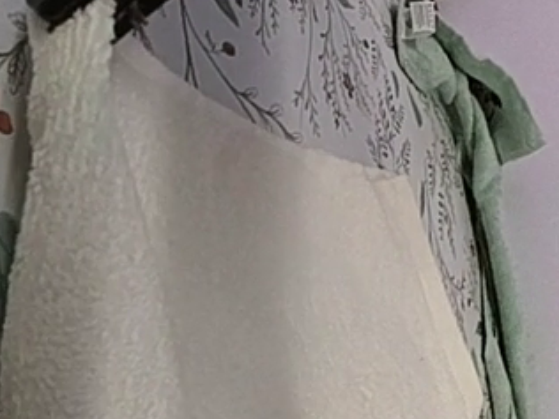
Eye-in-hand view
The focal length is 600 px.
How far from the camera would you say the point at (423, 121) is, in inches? The depth is 17.5 inches.
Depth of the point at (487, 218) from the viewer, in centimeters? The camera is 49.8 centimeters from the point at (487, 218).
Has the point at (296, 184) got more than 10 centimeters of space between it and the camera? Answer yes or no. yes
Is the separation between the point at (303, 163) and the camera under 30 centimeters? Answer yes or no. yes
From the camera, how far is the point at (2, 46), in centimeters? The camera is 12.4 centimeters from the point at (2, 46).
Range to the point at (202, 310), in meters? 0.159 meters.
